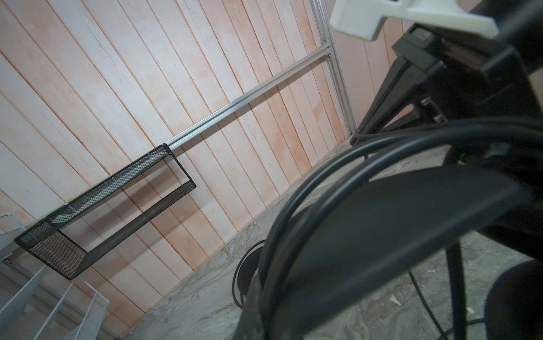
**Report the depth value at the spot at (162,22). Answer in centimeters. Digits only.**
56.5

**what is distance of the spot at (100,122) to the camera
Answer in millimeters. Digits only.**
529

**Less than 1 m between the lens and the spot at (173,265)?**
yes

